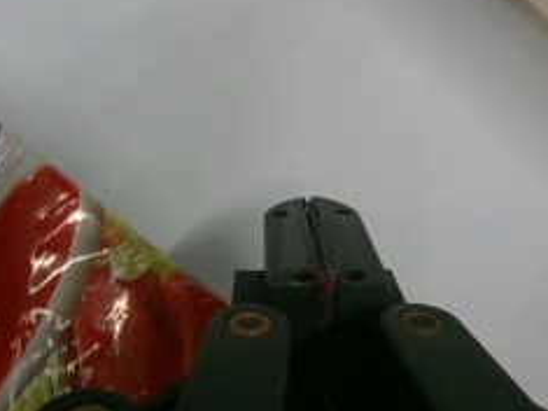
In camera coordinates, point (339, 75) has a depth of 14 cm.
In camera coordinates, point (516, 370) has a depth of 12 cm.
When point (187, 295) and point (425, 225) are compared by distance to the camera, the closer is point (187, 295).
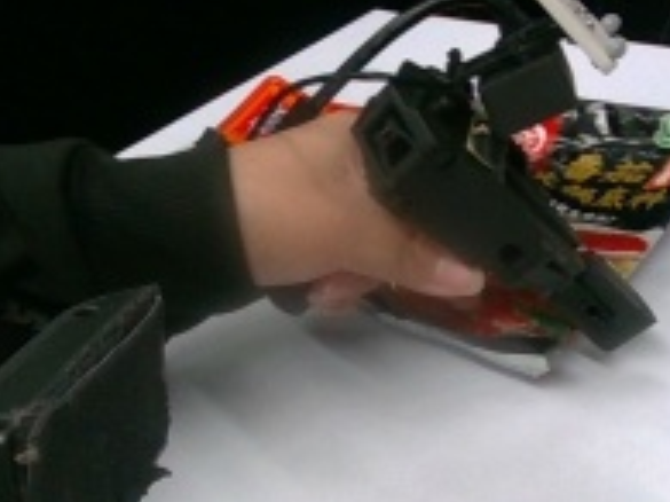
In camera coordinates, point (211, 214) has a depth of 27 cm.
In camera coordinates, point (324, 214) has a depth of 27 cm.
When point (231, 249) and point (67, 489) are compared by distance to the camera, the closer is point (67, 489).
